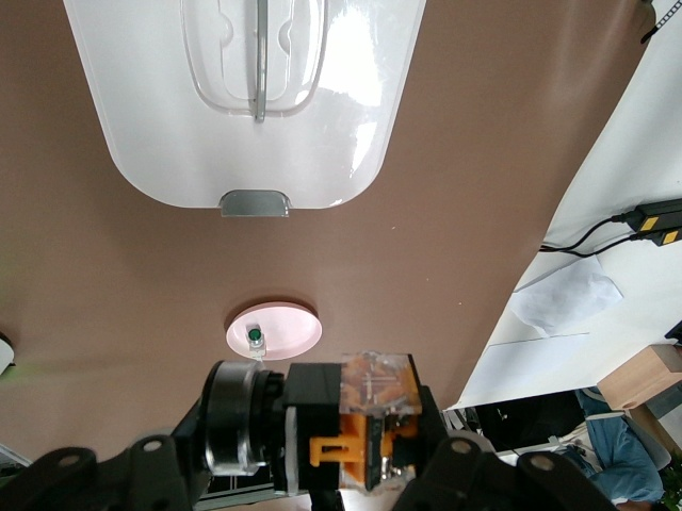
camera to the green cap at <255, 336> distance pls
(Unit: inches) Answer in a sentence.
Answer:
The scene depth at the green cap at <255, 336> is 31.5 in.
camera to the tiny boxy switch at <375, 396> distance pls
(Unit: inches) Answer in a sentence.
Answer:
The scene depth at the tiny boxy switch at <375, 396> is 4.8 in.
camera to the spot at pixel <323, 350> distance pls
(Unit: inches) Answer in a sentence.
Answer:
The scene depth at the spot at pixel <323, 350> is 36.0 in.
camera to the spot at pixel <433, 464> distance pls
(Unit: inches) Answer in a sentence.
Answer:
The scene depth at the spot at pixel <433, 464> is 4.1 in.
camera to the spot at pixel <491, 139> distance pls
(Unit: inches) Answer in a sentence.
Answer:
The scene depth at the spot at pixel <491, 139> is 22.5 in.
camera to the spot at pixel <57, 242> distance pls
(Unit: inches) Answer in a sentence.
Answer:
The scene depth at the spot at pixel <57, 242> is 22.4 in.
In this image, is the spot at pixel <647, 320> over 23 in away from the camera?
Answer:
Yes
